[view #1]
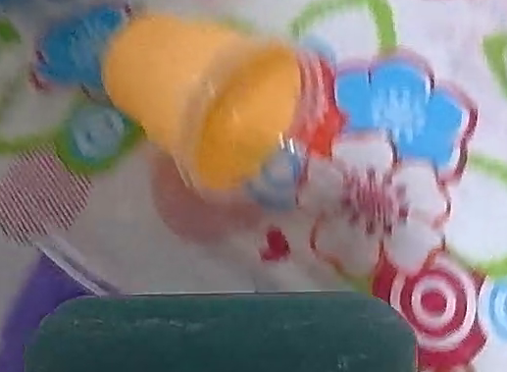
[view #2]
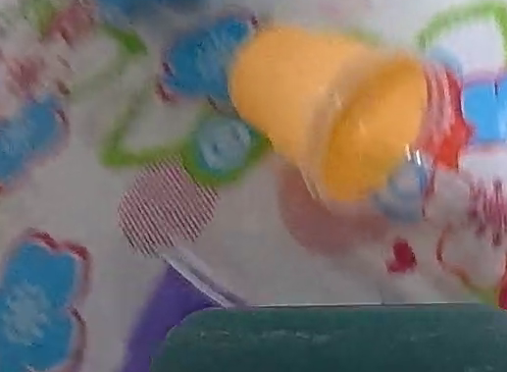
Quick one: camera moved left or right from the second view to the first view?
right
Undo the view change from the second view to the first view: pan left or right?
left
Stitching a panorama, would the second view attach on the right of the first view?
no
